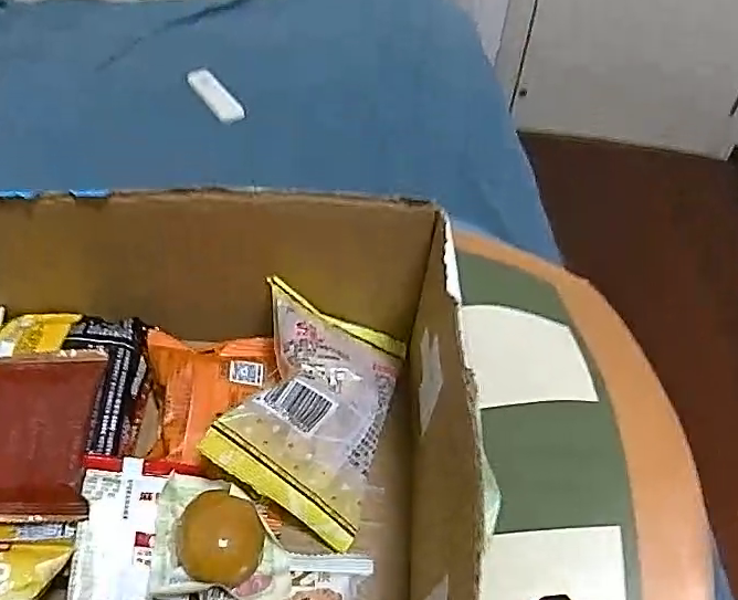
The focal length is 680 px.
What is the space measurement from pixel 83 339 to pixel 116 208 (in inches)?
3.11

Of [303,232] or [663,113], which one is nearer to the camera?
[303,232]

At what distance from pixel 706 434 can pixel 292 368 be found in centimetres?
137.2

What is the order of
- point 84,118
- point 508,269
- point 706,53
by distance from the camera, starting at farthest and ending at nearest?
point 706,53, point 84,118, point 508,269

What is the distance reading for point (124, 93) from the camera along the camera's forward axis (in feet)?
3.972

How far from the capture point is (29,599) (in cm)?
24.9

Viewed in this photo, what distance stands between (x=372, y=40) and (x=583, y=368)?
1135mm

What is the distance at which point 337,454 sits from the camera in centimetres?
31.5

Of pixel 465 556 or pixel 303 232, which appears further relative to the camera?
pixel 303 232

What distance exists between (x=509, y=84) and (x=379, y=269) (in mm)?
1753

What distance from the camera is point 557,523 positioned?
0.324 m

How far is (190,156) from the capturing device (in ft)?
3.599

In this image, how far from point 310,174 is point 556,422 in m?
0.781

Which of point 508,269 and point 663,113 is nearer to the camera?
point 508,269

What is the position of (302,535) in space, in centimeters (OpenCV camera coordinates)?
(-3.0, 11.0, 30.3)

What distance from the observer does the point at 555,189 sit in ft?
6.215

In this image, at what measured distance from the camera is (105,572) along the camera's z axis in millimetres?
273

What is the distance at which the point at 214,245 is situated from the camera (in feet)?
1.167

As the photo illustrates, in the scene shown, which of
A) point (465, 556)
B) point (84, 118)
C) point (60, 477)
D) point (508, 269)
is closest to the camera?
point (465, 556)

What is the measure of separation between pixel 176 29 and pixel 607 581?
4.600 ft

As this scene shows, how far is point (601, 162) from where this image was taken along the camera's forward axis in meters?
2.025

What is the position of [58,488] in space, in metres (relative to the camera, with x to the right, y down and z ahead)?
(-0.146, 0.087, 0.287)

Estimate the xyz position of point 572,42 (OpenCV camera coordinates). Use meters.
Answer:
(0.618, -0.769, 1.853)
